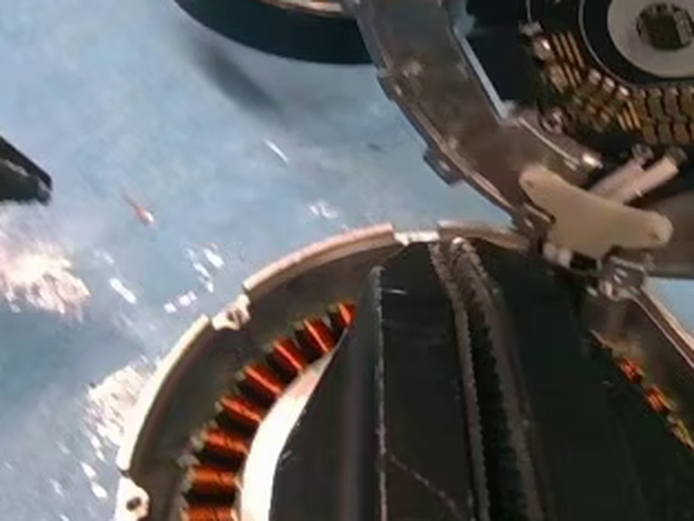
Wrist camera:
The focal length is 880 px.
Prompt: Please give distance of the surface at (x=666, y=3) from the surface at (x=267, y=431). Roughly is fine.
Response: 4 in

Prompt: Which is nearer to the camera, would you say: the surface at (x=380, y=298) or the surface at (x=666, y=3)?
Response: the surface at (x=380, y=298)

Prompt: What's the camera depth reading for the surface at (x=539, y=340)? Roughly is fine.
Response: 3 in

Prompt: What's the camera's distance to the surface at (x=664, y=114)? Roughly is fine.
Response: 5 in

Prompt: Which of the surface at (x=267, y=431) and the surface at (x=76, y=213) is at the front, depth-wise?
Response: the surface at (x=267, y=431)

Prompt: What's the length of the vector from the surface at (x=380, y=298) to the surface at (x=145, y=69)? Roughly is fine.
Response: 7 in

